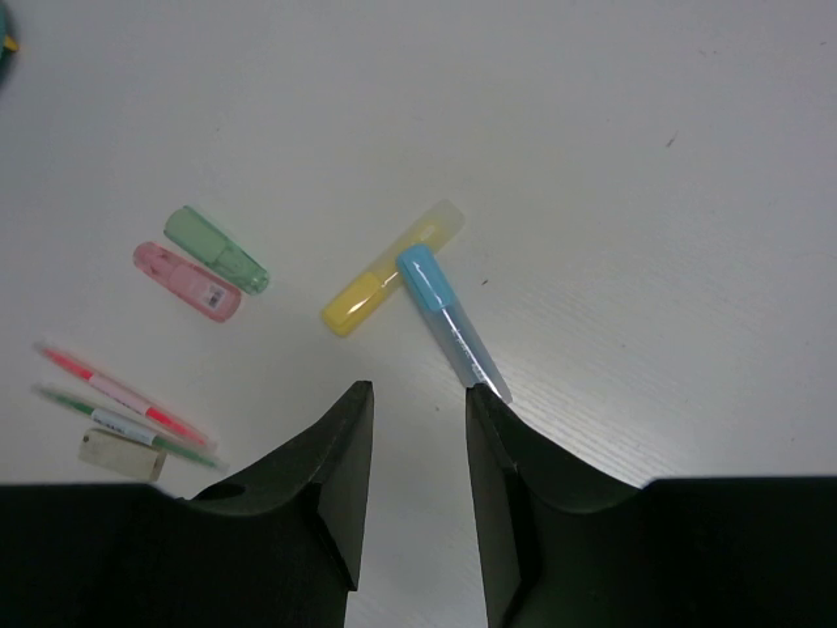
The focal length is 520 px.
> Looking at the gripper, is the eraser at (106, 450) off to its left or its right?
left
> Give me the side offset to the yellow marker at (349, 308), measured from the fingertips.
47 mm left
